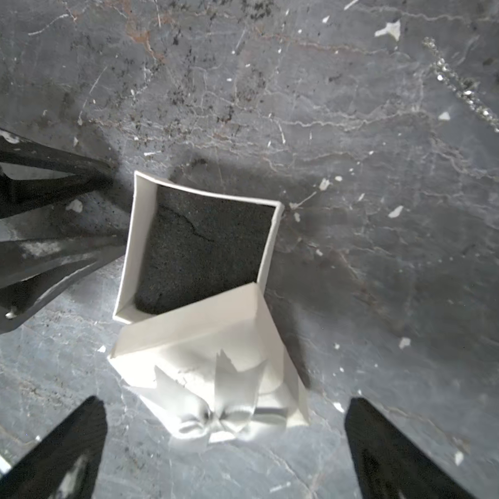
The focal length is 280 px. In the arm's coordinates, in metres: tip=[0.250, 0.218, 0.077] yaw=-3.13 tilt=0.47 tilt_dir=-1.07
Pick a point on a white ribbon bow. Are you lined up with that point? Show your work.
White ribbon bow: at (254, 423)
Going straight down, the gripper lands at: (255, 378)
Error right in the image ≈ -0.001 m
Error up in the image ≈ -0.024 m
Image right, in the arm's axes = (cos(yaw), sin(yaw)) = (cos(-3.13), sin(-3.13)) = (-1.000, -0.012)
Image up, in the arm's axes = (-sin(yaw), cos(yaw)) = (0.012, -1.000)
Move = error right × image right + error up × image up = -0.001 × (-1.000, -0.012) + (-0.024) × (0.012, -1.000) = (0.001, 0.024) m
Goal = tip + move = (0.250, 0.218) + (0.001, 0.024) = (0.251, 0.242) m
Distance to move = √(0.001² + 0.024²) = 0.024 m
Lined up (within 0.02 m)? 0.024 ≥ 0.02, so no
